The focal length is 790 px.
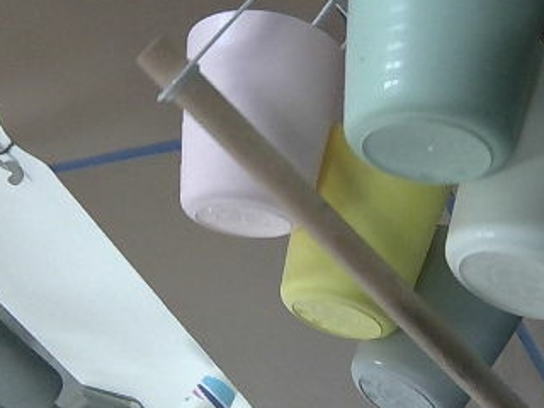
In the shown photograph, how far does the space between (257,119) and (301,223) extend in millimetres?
64

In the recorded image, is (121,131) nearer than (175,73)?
No

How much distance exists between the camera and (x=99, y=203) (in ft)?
2.477

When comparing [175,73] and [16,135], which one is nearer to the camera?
[175,73]

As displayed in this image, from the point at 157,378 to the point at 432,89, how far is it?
1.142 m

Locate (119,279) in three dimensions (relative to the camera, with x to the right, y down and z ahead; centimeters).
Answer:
(-20.8, 10.4, 110.1)

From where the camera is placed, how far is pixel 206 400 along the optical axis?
1131 millimetres

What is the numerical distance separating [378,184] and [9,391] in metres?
2.401

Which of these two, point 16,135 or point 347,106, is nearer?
point 347,106

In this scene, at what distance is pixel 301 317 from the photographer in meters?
0.380

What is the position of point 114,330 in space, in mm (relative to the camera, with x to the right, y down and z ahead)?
(-244, 197, 1250)

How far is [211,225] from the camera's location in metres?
0.368

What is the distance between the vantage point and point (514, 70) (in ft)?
0.824

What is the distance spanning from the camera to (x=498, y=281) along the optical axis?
283 mm

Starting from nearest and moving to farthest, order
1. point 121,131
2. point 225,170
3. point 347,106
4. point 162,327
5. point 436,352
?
point 347,106, point 436,352, point 225,170, point 121,131, point 162,327

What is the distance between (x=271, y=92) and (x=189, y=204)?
0.061 meters

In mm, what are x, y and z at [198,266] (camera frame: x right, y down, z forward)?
(-68, 58, 742)

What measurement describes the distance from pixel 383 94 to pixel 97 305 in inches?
40.36

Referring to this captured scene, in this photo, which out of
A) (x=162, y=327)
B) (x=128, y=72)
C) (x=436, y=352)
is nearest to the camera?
(x=436, y=352)

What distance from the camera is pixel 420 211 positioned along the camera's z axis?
364 millimetres

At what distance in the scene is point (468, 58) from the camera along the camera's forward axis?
0.795ft

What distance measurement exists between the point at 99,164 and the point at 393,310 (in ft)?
1.495

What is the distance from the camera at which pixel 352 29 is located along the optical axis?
270 millimetres
